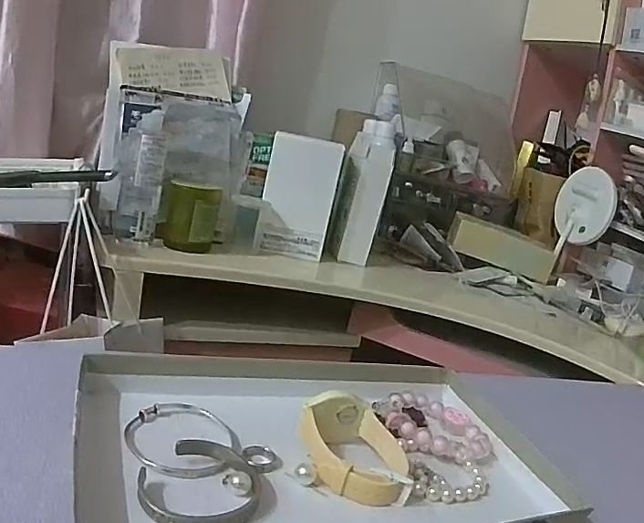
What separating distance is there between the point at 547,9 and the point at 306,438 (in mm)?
1278

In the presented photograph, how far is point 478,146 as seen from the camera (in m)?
1.253

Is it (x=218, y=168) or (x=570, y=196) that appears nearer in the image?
(x=218, y=168)

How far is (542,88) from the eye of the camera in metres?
1.329

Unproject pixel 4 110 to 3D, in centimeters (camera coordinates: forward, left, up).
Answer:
(85.2, 54.4, 29.2)

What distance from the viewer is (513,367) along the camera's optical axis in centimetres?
79.7

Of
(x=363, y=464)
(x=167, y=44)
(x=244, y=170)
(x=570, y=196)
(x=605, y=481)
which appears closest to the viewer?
(x=363, y=464)

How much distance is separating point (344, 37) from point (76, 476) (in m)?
1.083

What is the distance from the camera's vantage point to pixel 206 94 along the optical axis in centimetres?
86.7

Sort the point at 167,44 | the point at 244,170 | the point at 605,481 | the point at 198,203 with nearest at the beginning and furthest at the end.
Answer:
the point at 605,481 → the point at 198,203 → the point at 244,170 → the point at 167,44

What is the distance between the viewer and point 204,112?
0.789 metres

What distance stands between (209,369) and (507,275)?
79.2 centimetres

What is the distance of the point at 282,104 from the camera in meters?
1.131

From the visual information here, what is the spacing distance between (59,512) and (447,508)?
0.733 ft

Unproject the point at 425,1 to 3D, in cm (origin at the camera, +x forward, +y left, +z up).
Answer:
(117.1, -23.8, 60.2)

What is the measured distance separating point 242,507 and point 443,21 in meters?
1.209

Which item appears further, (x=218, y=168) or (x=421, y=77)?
(x=421, y=77)

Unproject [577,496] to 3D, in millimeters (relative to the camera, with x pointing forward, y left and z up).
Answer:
(308, -167, -141)

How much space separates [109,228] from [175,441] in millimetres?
500

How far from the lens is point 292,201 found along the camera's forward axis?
0.852m

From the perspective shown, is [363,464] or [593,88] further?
[593,88]

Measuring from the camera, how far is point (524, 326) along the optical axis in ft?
2.652

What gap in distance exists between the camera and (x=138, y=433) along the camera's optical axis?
0.316 m
